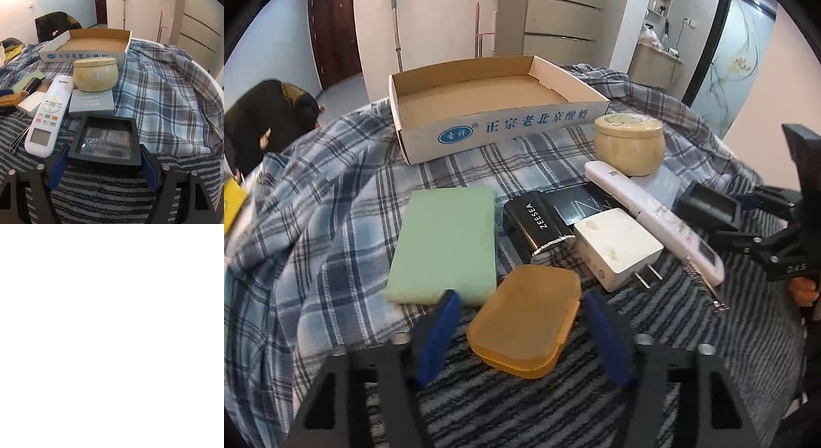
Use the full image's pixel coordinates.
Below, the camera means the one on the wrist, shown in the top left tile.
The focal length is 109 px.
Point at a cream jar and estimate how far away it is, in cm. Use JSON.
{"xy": [95, 74], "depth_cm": 14.1}
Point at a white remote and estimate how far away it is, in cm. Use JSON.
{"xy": [49, 113], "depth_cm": 13.4}
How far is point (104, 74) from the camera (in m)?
0.144
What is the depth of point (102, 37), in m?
0.314
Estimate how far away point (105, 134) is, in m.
0.125
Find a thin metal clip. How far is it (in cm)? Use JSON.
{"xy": [17, 140], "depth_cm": 11.0}
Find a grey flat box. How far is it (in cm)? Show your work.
Pixel: (91, 103)
Endpoints: (69, 104), (113, 103)
Apparent span = √((113 − 69)² + (104 − 103)²) = 44 px
Real span ≈ 6.4 cm
Distance from the camera = focal length × real span / apparent span = 109 × 6.4 / 44 = 15.9 cm
